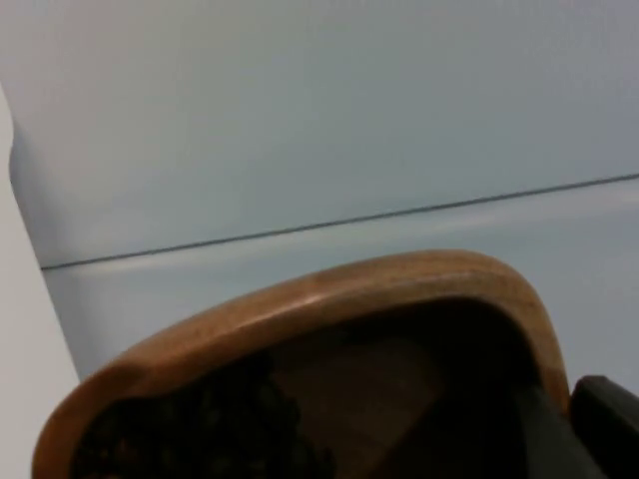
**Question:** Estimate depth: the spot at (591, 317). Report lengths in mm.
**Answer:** That's 463 millimetres.

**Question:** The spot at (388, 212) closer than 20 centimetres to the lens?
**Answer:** No

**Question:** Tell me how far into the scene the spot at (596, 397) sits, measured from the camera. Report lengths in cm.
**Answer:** About 10.8 centimetres.

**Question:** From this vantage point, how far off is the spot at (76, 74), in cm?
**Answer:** 49.7 centimetres, roughly.

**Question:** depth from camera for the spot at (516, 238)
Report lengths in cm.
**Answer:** About 45.9 centimetres.

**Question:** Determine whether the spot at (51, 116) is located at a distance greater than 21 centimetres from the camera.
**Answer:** Yes

